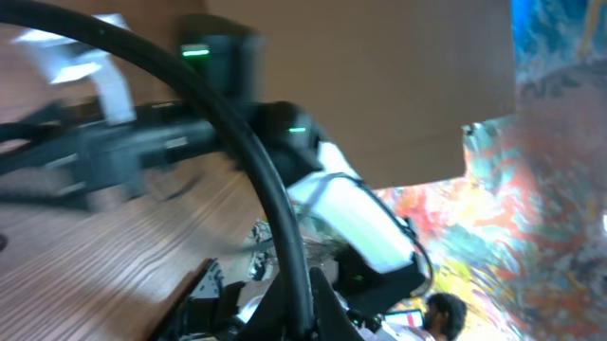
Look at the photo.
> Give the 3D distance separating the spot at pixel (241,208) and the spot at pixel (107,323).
472 mm
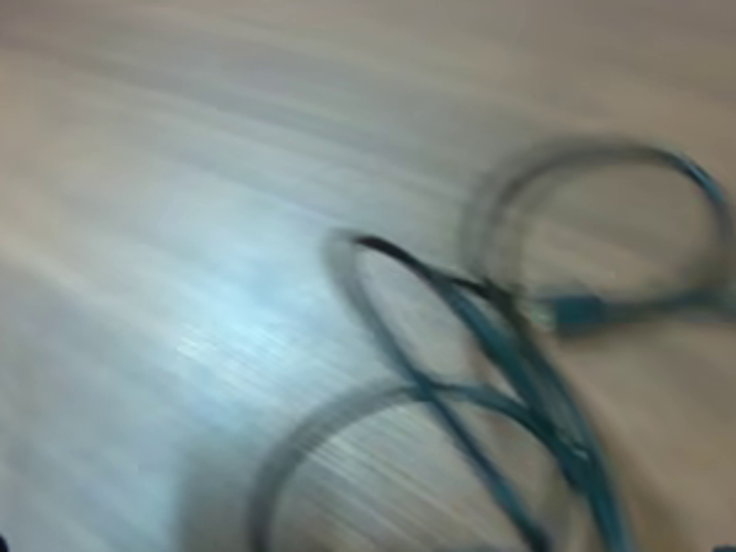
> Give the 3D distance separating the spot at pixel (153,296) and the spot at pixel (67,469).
95 mm
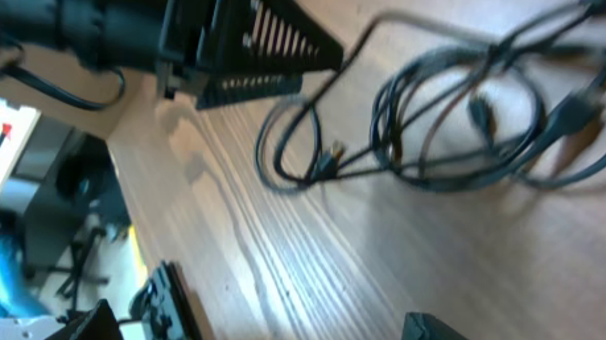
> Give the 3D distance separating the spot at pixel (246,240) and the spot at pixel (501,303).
270 mm
